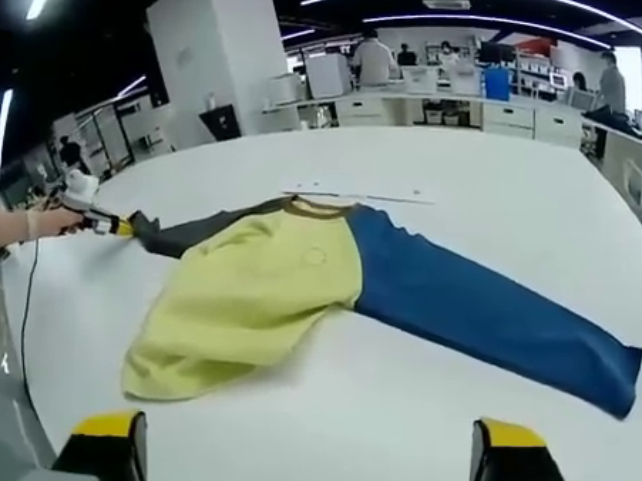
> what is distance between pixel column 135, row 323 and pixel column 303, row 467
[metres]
0.280 metres
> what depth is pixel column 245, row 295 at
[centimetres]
29.4 centimetres
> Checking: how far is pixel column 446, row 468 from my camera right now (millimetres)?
142 millimetres
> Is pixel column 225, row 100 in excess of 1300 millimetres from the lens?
yep
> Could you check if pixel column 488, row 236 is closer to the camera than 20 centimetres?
nope
